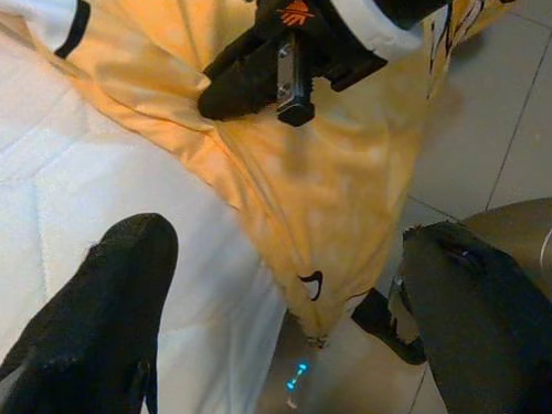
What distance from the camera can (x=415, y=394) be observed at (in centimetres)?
79.8

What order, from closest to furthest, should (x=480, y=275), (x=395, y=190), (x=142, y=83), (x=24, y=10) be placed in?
(x=480, y=275)
(x=24, y=10)
(x=142, y=83)
(x=395, y=190)

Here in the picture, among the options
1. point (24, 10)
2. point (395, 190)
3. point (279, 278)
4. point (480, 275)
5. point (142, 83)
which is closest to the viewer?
point (480, 275)

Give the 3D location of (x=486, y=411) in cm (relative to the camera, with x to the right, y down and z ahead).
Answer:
(3.2, 3.1, 7.1)

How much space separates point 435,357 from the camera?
0.086 metres

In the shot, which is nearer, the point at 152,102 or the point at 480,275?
the point at 480,275

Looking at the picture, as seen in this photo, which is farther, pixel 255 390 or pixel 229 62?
pixel 255 390

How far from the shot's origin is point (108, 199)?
0.740 feet

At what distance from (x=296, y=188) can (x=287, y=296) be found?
0.072 metres

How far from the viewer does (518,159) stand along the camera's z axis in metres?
0.949

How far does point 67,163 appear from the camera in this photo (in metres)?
0.226

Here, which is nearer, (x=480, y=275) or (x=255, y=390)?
(x=480, y=275)

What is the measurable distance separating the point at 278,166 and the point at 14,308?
0.501ft

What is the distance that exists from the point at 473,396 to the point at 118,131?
0.692 ft

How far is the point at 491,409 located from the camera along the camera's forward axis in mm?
70

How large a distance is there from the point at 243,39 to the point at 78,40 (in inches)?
3.07

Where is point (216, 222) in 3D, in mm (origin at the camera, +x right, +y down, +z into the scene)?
(-32, 9, 245)

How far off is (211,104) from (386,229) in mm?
178

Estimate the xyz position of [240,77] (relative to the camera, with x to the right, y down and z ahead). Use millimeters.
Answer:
(-17, -60, 210)

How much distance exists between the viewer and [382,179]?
31.8 centimetres

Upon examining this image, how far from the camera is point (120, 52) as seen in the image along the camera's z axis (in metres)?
0.216

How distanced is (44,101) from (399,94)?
0.719ft

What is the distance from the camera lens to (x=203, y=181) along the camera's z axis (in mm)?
243
